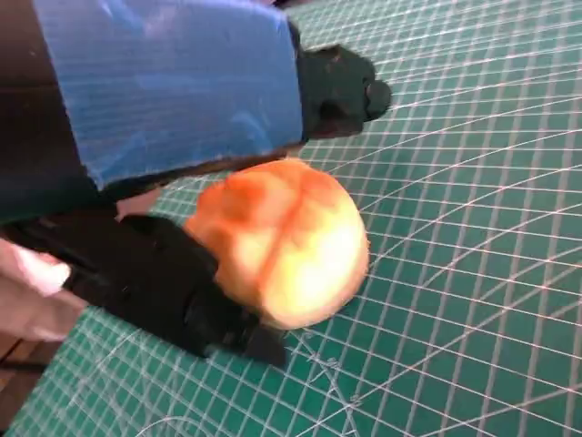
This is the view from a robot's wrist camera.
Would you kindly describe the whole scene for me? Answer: A black gripper reaches in from the left, with a round, bun-like object between its jaws. Beneath it is a green mat covered in a grid of white lines. The left edge of the view is blurry, with some pale and brownish shapes that are hard to make out.
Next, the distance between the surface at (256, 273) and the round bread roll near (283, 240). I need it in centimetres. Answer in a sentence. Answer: In the real scene, the surface at (256, 273) and the round bread roll near (283, 240) are separated by 1.5cm, point to point.
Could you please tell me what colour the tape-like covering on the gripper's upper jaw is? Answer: It is blue.
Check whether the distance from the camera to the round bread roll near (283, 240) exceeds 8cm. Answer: yep
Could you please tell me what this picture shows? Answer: A black gripper has its jaws around a round, golden-brown item that looks like a bread roll, above a gridded mat.
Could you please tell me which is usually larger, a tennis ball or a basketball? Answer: A basketball is usually larger than a tennis ball.
